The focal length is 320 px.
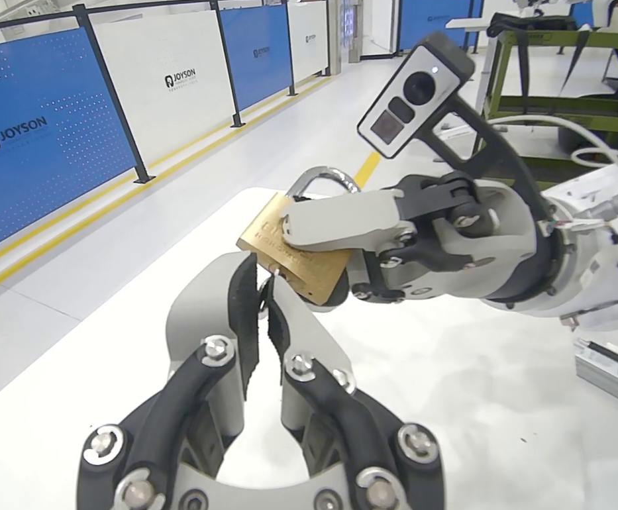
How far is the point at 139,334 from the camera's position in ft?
1.316

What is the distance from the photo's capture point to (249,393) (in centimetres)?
32.8

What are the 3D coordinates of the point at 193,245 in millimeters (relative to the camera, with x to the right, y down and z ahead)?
(-212, -18, 566)

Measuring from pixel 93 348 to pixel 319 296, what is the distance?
402 millimetres

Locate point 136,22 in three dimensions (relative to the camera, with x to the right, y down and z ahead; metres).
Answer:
(-1.291, -1.764, 2.316)

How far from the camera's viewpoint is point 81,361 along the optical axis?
36.6 cm

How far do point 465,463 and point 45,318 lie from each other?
1.705 meters

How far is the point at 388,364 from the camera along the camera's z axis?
0.355m

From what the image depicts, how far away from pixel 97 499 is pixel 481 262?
0.162 meters

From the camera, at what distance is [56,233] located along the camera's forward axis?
188.2 centimetres

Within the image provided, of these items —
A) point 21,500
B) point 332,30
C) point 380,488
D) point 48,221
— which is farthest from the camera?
point 332,30

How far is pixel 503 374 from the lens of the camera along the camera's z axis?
33.8 cm

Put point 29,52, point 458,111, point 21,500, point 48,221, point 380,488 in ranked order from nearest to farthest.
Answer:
point 380,488
point 458,111
point 21,500
point 29,52
point 48,221

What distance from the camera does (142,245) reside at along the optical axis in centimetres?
176.5

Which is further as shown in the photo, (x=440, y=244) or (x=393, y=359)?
(x=393, y=359)

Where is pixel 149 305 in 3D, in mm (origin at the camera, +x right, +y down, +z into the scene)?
(-238, 75, 446)

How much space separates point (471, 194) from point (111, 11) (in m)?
2.999

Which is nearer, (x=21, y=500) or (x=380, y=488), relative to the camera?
(x=380, y=488)

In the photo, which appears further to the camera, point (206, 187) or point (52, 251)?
point (206, 187)

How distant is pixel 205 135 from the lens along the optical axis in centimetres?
329.5

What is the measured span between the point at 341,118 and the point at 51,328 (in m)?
3.176

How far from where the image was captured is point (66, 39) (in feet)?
6.003

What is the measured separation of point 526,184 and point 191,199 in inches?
88.86
